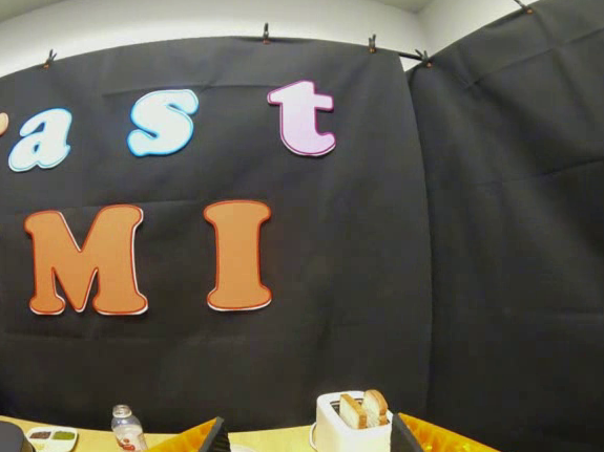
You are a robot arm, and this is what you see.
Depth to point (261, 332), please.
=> approx. 823 mm
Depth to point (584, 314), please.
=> approx. 483 mm
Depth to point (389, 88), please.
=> approx. 1009 mm
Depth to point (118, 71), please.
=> approx. 820 mm
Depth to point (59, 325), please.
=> approx. 687 mm
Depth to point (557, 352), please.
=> approx. 517 mm
